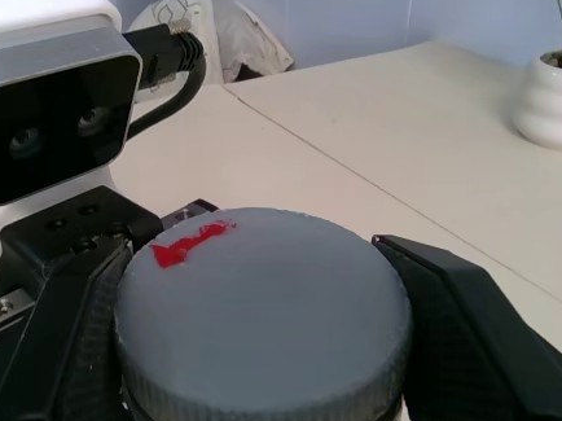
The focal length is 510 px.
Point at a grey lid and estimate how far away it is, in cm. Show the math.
Pixel: (264, 345)
Edges: (117, 332), (409, 332)
Size in pixels = 409 - 117 = 292 px
Actual size ≈ 4.4 cm
Distance = focal length · actual size / size in pixels = 510 · 4.4 / 292 = 7.7 cm
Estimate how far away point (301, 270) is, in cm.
8.5
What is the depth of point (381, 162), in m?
0.481
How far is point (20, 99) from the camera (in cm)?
11.0
